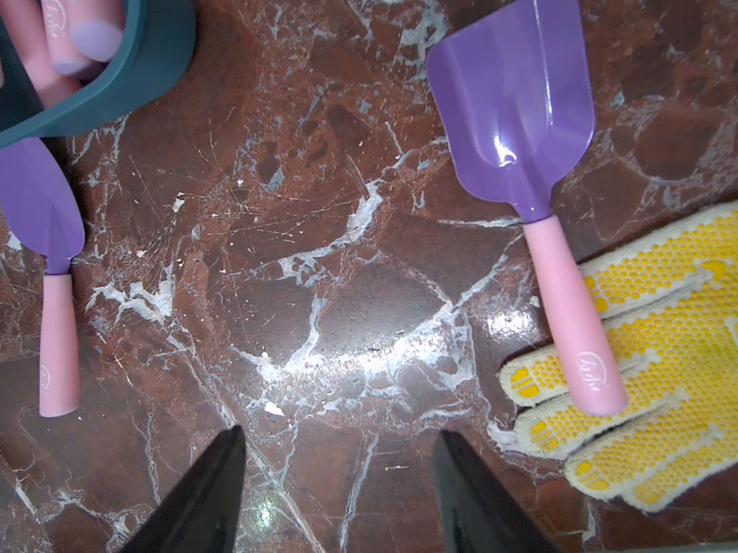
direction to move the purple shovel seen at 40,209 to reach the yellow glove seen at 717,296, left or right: right
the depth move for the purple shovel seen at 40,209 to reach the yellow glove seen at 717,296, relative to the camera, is closer
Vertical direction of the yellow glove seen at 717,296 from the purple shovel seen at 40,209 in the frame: down
